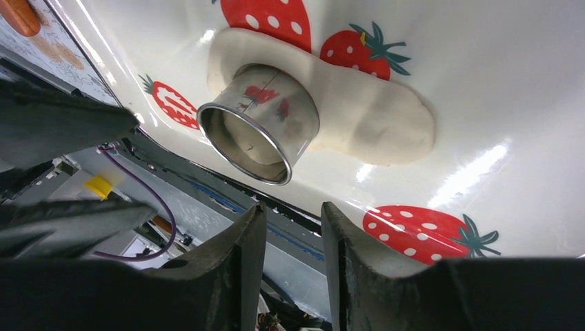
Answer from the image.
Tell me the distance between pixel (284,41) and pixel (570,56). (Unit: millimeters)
Approx. 104 millimeters.
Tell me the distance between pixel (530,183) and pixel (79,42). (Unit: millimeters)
Approx. 322 millimeters.
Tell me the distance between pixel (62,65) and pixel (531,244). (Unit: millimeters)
Approx. 424 millimeters.
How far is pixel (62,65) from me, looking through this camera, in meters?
Approx. 0.305 meters.
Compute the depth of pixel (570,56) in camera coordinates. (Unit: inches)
Approx. 3.5 inches.
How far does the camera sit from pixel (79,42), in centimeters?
Approx. 24.1 centimeters.
